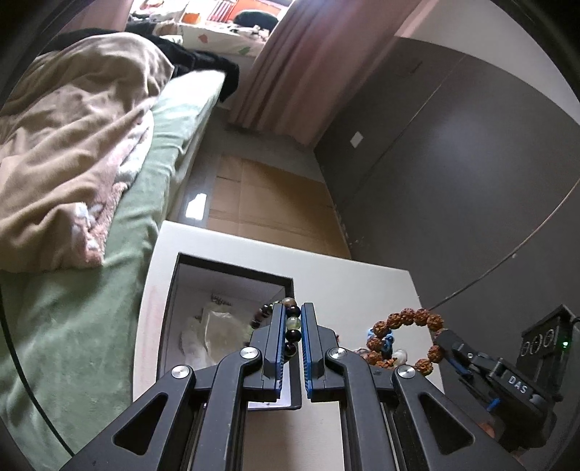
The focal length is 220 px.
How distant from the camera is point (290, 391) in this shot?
14.7 cm

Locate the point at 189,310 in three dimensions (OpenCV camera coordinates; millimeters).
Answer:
(-88, 51, 173)

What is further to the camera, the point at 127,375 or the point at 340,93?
the point at 340,93

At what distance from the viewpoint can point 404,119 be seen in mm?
833

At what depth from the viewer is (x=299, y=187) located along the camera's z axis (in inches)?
48.13

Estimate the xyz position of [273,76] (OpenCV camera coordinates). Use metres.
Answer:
(-0.108, -1.028, 1.010)

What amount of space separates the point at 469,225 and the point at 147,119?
2.944ft

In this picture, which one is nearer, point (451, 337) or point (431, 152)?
point (451, 337)

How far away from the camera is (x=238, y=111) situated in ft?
3.895

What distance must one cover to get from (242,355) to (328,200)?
1276mm

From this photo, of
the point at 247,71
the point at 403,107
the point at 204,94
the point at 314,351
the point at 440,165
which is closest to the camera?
the point at 314,351

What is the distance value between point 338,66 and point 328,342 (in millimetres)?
1506

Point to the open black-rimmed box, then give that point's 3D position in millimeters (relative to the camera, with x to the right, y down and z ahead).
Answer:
[232,270], at (-50, 16, 182)

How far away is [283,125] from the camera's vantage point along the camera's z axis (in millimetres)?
1333

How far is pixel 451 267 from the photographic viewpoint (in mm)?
596

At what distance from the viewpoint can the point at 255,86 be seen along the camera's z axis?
1.056m

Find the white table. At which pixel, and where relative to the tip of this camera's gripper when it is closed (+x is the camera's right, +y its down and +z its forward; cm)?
(363, 286), offset (10.8, 1.8, 19.2)

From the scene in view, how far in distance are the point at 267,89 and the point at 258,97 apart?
75mm

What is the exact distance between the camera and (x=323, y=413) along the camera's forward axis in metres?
0.186
